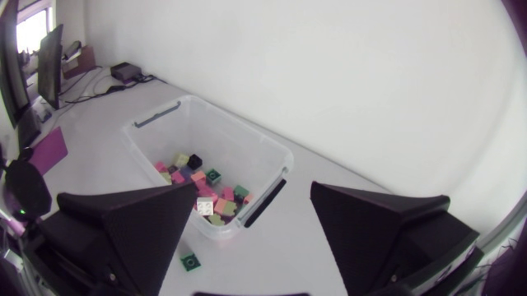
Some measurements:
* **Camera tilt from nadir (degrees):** 48
